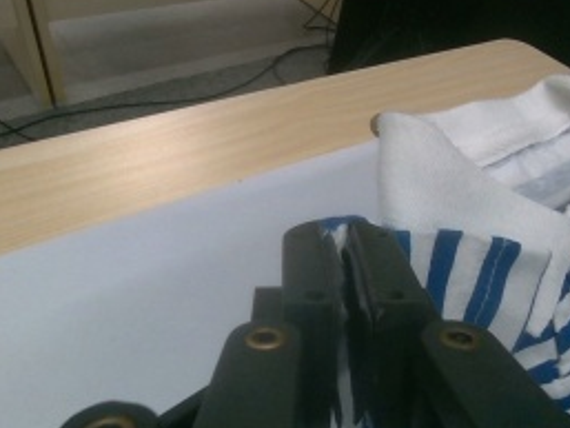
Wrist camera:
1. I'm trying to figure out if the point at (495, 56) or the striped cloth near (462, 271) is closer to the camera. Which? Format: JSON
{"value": "striped cloth near (462, 271)"}
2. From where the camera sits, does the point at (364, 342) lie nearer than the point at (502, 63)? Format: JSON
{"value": true}
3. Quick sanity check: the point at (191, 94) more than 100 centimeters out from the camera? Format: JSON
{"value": true}
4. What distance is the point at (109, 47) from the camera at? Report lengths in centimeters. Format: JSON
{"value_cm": 159.0}
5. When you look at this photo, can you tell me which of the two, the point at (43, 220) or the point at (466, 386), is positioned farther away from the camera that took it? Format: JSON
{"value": "point at (43, 220)"}
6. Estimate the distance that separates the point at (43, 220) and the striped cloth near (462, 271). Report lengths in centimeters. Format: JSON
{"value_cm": 21.7}
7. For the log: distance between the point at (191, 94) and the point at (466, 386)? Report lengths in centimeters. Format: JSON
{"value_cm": 151.4}
